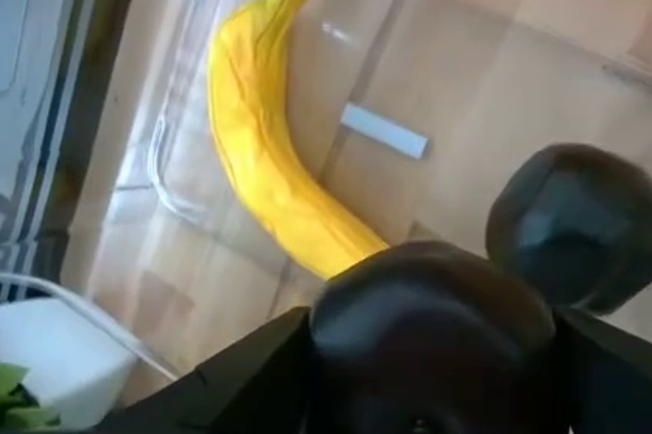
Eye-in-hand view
Q1. If the banana were mistakenly moved to exactly where the dark fruit at (428,372) is, would it shift to the left or right?
A1. Right.

Q2. Which side of the banana needs a block so the dark fruit at (428,372) can't slide sideways into it, right or left, from the camera's view?
A2. Right.

Q3. Suppose the picture is drawn on a screen starting at its bottom row. Which shows up first, the banana or the dark fruit at (428,372)?
A3. The dark fruit.

Q4. If the banana and the dark fruit at (428,372) swapped places, would the banana look bigger to the camera afterward?
A4. Yes.

Q5. To stretch a string straight from the camera to one object, which needs the shorter string, the dark fruit at (428,372) or the banana?
A5. The dark fruit.

